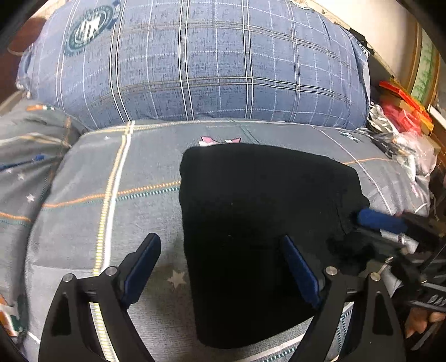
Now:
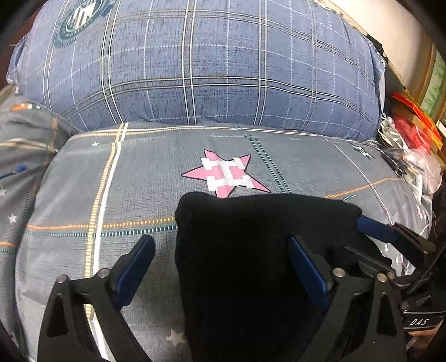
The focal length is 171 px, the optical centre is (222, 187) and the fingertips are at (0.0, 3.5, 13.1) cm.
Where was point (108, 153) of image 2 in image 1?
[119, 143]
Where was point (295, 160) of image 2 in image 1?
[283, 143]
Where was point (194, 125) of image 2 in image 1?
[192, 120]
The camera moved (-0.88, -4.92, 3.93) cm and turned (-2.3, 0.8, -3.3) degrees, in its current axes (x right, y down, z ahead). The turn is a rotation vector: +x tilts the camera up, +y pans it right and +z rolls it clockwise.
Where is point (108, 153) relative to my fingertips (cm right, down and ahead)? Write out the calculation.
Match in image 1: (119, 143)
Lens distortion: too large to triangulate
Depth ≈ 22.5 cm
Right of the camera ≈ -18.2 cm
Down from the camera ≈ -5.4 cm
Offset = (right, down, depth) - fingertips = (-18.2, -5.4, 22.5) - (0.0, 3.5, 13.1) = (-18.2, -8.9, 9.4) cm
Would closing now pinch that exact spot? no
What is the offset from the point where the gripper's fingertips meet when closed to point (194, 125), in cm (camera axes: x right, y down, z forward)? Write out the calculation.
Match in image 1: (192, 120)
Lens distortion: too large to triangulate
Depth ≈ 32.9 cm
Right of the camera ≈ -5.6 cm
Down from the camera ≈ -12.5 cm
Offset = (right, down, depth) - fingertips = (-5.6, -12.5, 32.9) - (0.0, 3.5, 13.1) = (-5.6, -16.0, 19.8) cm
Would closing now pinch that exact spot? no
